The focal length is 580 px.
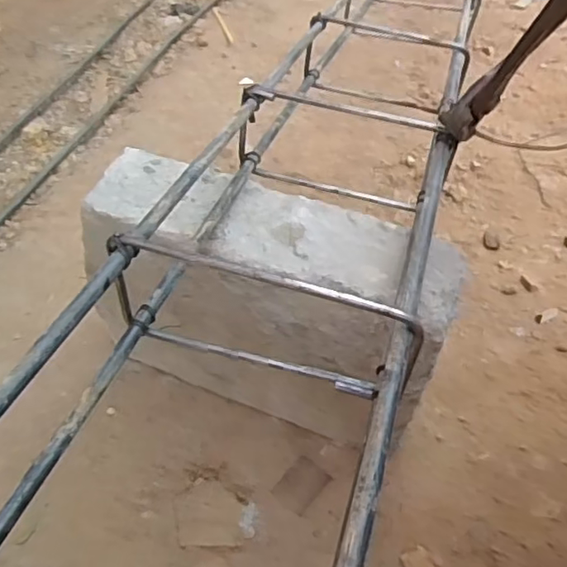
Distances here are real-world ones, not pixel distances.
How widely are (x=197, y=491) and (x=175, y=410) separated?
0.078 meters

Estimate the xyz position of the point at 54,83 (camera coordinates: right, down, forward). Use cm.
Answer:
(-41.5, -36.4, 104.9)

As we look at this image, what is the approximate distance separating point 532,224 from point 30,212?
0.655 m

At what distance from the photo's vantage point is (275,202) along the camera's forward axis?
1.326 ft

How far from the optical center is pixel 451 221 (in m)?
0.792

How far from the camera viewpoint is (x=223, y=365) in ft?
1.563

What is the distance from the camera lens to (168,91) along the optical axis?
1.029 metres

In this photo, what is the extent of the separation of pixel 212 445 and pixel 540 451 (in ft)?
0.961

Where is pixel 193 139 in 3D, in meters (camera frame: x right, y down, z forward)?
(-0.136, -0.219, 0.879)

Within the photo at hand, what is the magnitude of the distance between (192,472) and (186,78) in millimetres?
817

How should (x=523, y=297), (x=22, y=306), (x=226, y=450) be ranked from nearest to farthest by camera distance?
(x=226, y=450)
(x=22, y=306)
(x=523, y=297)

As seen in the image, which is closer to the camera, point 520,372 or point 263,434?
point 263,434

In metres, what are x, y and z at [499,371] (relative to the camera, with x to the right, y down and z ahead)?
(0.219, 0.089, 0.592)

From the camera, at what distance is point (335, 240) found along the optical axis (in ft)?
1.258

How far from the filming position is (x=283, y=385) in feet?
1.556

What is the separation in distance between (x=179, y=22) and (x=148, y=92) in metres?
0.359

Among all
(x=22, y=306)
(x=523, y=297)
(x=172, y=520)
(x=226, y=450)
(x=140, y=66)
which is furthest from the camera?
(x=140, y=66)

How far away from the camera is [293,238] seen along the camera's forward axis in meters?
0.384

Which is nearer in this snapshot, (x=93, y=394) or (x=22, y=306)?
(x=93, y=394)

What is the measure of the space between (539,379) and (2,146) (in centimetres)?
78.1

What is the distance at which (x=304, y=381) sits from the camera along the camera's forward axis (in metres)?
0.469

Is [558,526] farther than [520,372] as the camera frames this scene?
No

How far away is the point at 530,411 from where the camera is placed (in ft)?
1.830
